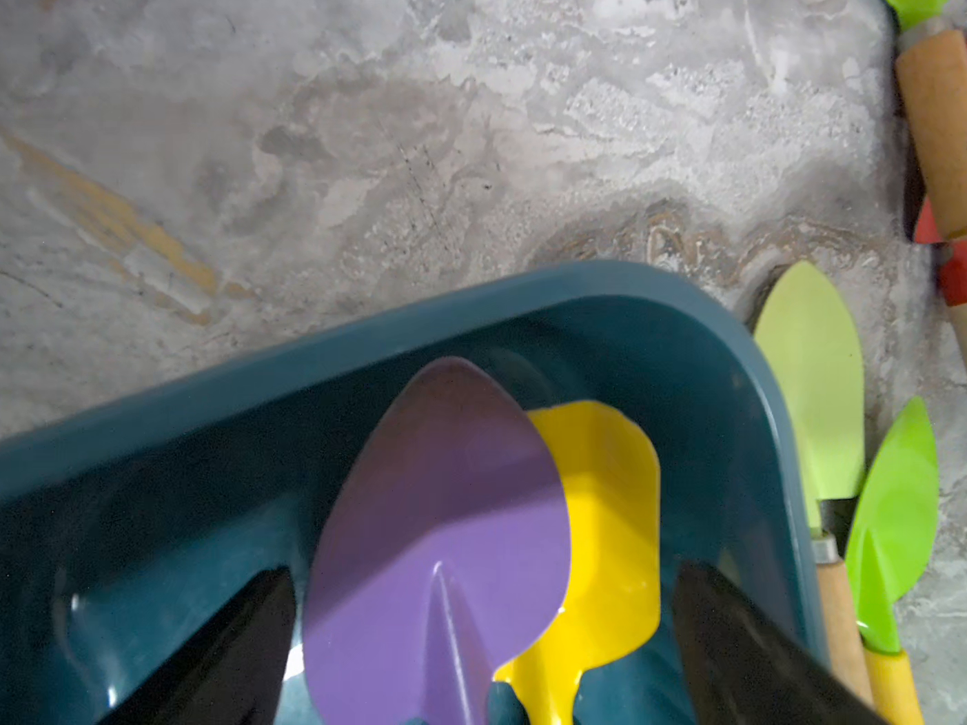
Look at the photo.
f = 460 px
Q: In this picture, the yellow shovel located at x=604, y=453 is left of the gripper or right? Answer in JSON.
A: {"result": "right"}
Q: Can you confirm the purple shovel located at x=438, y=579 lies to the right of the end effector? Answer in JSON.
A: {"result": false}
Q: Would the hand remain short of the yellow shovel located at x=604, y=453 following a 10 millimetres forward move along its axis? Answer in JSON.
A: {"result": true}
